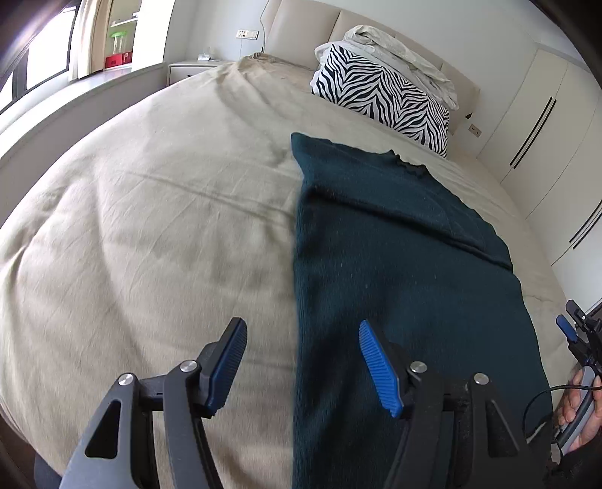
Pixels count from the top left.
So how far away from us is the point at (290, 319) in this picture? Tell me briefly.
=> Somewhere near 0.167 m.
Order the point at (153, 146) and the point at (239, 399) by distance to the camera: which is closest? Answer in a sentence.
=> Pretty sure it's the point at (239, 399).
Which lies at the greater depth: the point at (308, 63) or the point at (287, 318)? Answer in a sentence.
=> The farther one is the point at (308, 63).
Figure out whether the point at (115, 324) or the point at (233, 148) is nearer the camera. Tell me briefly.
=> The point at (115, 324).
